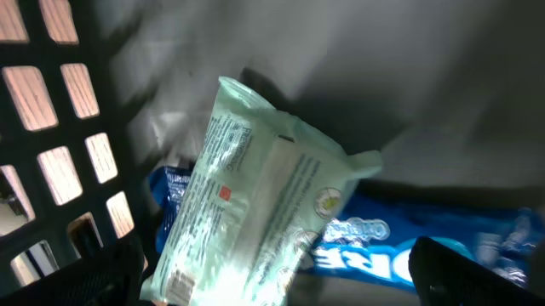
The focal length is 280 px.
**Does moving the pale green soft plastic packet located at x=275, y=177 a short way to the left in the image take it farther from the blue snack packet located at x=360, y=251?**
Yes.

**Which direction, right or left as seen in the image, should the pale green soft plastic packet located at x=275, y=177 be nudged to get it closer to the blue snack packet located at x=360, y=251?**
Right.

**Suppose the image is rotated 180 degrees. Which of the blue snack packet located at x=360, y=251 or the pale green soft plastic packet located at x=275, y=177 would end up nearer the top edge?**
The blue snack packet.

